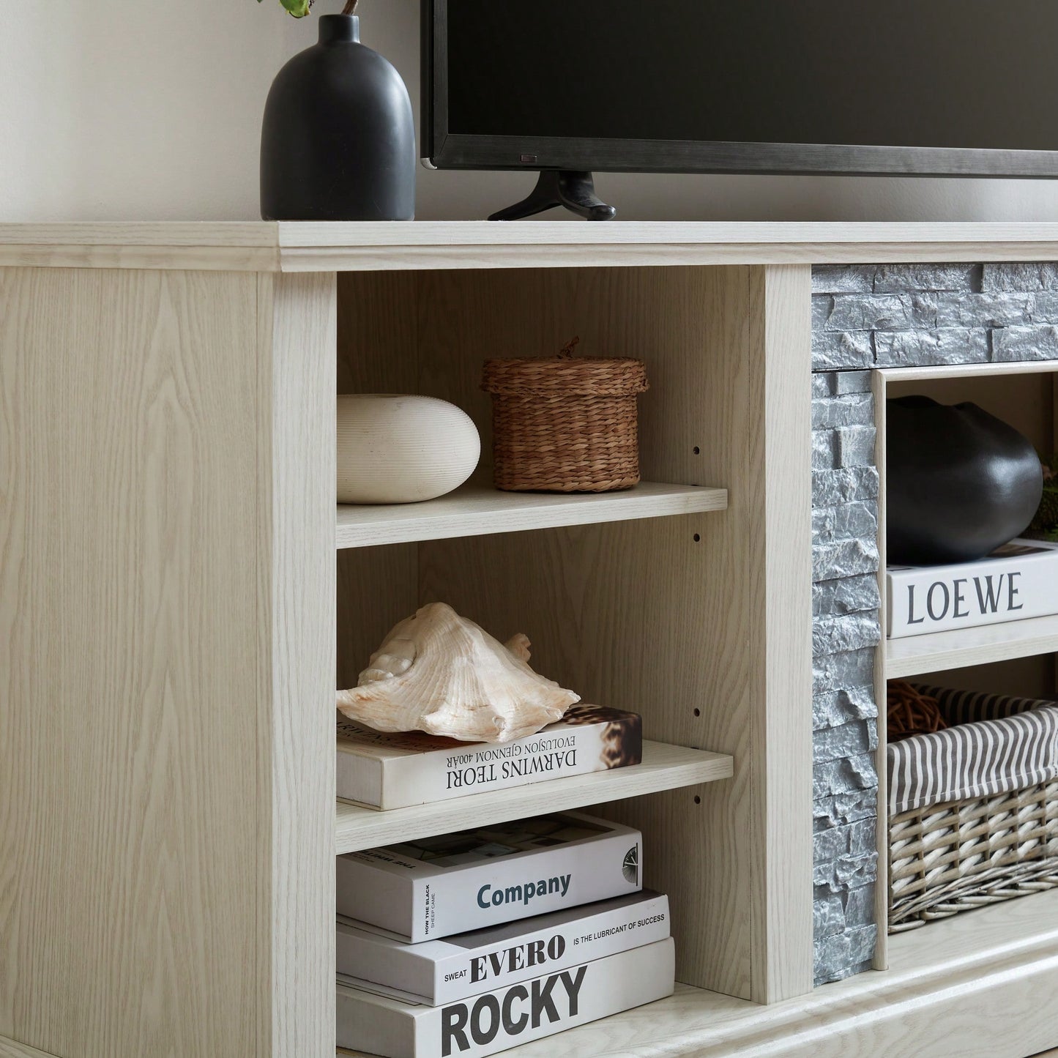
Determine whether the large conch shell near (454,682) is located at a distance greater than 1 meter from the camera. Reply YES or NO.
YES
